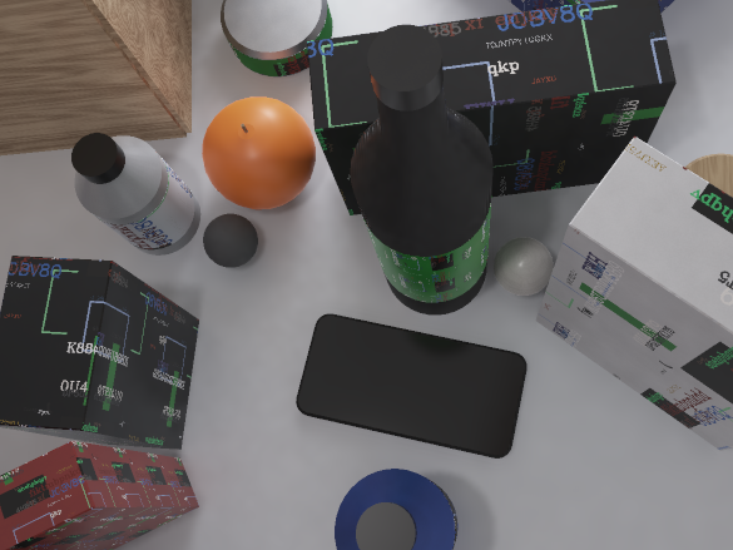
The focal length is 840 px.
How far apart, point to point, are the ball at 231,241 and the phone at 412,385, in inches? 6.5 inches
How far apart, point to point, are the box at 519,90 and point 504,82, in inches? 0.4 inches
How far apart, point to point, are point 93,18 and the bottle at 134,193, in inches? 4.4 inches
How far apart, point to point, are point 333,365 and point 176,228, in inches? 6.0 inches
How far apart, point to point, are point 362,350 and point 603,362, in inches? 6.7 inches
How far from the camera would you say the box at 519,90 is, in inches? 19.2 inches
How much more remote from the camera is the phone at 412,385 than point 93,18, in inches? 3.1 inches
What's the depth to the bottle at 134,193, in inches? 22.1 inches
